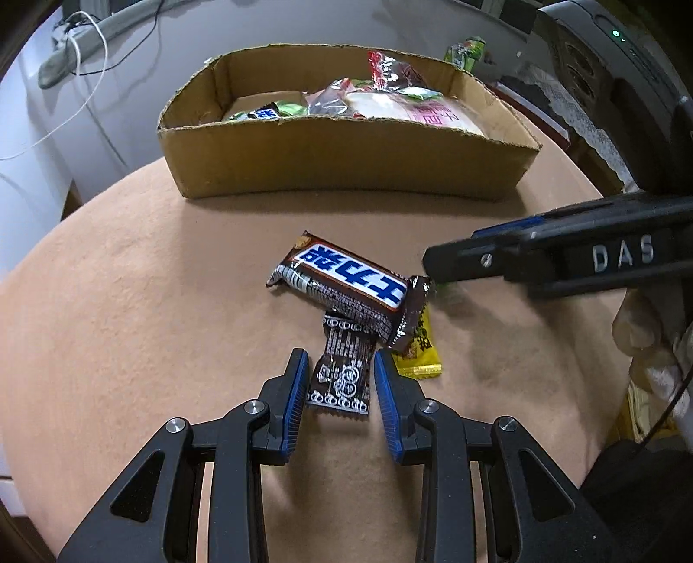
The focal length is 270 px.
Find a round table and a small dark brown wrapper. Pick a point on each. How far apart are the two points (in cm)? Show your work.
Round table: at (130, 303), depth ≈ 12.2 cm
Small dark brown wrapper: at (344, 372), depth ≈ 11.5 cm
Difference across the image ≈ 13.2 cm
Depth difference = 12.2 − 11.5 = 0.7 cm
Straight-line distance = √(difference across the image² + depth difference²) = √(13.2² + 0.7²) = 13.2 cm
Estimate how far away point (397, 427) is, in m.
0.070
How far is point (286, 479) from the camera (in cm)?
9.7
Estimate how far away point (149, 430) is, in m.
0.096
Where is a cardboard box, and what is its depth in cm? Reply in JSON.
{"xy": [346, 160], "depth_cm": 14.1}
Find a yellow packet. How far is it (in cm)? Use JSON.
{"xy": [419, 347], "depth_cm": 12.3}
